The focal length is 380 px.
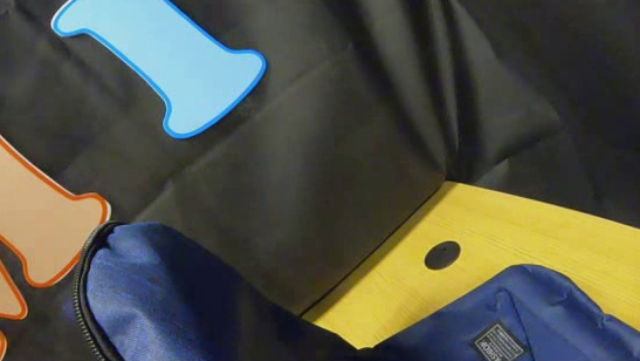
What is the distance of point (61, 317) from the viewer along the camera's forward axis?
34.8cm

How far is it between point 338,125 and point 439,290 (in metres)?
0.281

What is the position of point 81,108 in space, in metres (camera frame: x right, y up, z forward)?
(-0.275, 0.112, 0.374)

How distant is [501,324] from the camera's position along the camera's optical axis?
30.5cm

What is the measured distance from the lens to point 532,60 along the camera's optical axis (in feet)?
1.838

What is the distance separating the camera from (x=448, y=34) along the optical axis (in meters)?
0.566

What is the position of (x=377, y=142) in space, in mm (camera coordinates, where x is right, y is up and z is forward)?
(85, 65, 546)

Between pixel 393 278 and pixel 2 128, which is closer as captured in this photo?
pixel 2 128

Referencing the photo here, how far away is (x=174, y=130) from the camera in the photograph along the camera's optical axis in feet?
1.385

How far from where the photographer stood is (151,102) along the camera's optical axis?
16.32 inches

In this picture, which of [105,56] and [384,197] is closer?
[105,56]

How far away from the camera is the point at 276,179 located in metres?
0.476

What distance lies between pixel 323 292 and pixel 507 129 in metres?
0.466

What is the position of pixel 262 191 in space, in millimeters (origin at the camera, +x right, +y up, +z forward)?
(-72, -15, 468)

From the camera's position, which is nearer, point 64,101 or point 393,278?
point 64,101

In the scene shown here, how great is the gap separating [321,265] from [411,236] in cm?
16.7

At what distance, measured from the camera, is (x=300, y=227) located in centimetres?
49.5

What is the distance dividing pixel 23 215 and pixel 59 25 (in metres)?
0.284

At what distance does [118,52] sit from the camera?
1.296ft

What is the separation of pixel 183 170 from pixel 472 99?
48.9 cm

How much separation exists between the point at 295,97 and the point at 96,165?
10.55 inches
